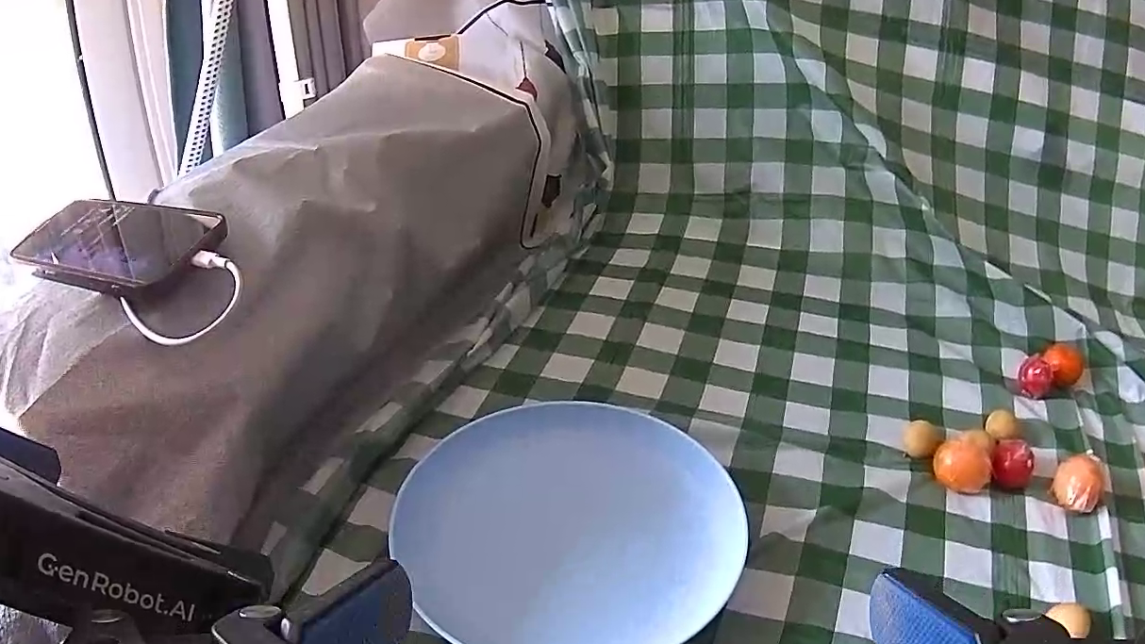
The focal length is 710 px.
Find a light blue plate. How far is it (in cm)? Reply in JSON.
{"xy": [567, 539], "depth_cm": 39.7}
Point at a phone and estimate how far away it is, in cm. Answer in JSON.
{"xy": [127, 250], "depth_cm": 32.0}
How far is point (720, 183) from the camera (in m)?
0.682
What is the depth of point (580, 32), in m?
0.656
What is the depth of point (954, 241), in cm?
57.8
